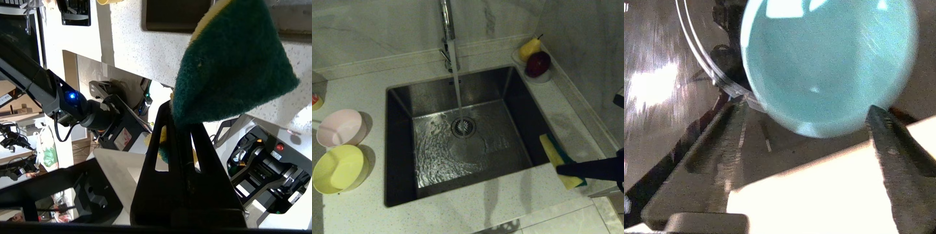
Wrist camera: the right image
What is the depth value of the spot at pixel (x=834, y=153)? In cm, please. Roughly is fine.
29 cm
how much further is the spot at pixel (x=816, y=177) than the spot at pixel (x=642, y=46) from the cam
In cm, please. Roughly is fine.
10 cm
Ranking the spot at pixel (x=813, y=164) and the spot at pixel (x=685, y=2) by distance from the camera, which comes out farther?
The spot at pixel (x=813, y=164)
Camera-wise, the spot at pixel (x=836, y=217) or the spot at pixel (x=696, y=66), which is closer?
The spot at pixel (x=696, y=66)
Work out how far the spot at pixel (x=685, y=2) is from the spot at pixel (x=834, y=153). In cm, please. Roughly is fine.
22 cm
